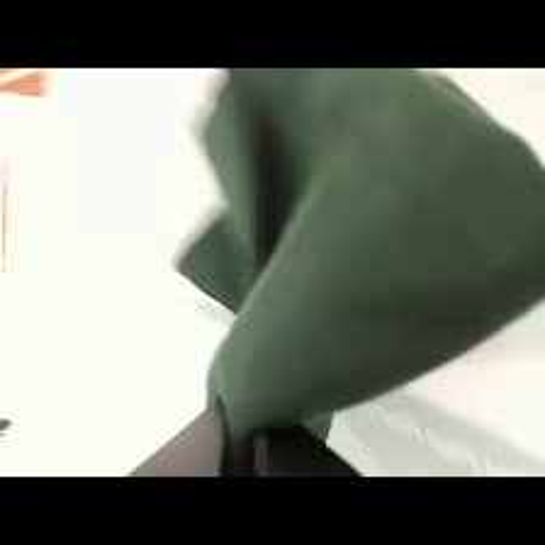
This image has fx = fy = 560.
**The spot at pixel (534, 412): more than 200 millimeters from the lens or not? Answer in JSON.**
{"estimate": true}

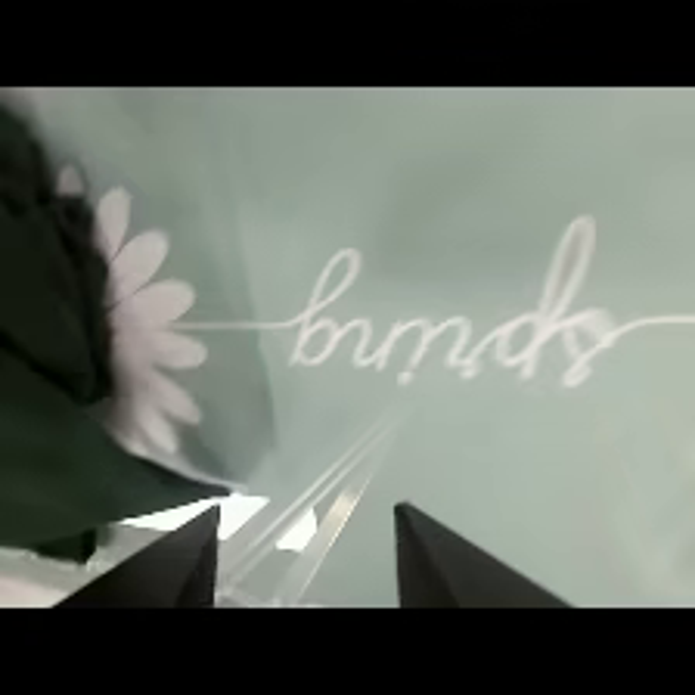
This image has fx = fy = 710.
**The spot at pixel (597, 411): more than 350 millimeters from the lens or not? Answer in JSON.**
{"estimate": false}

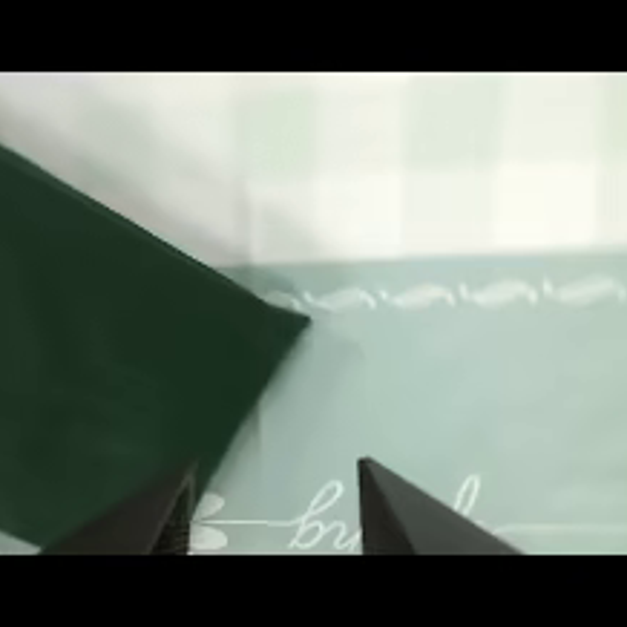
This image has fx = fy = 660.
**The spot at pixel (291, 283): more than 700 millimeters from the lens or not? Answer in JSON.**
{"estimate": false}

